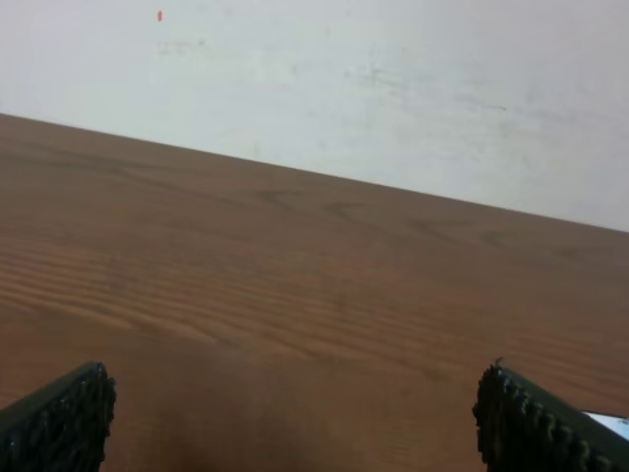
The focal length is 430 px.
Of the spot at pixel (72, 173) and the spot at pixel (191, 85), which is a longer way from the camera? the spot at pixel (191, 85)
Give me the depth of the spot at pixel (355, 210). 55 cm
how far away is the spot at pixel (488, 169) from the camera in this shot 62 cm
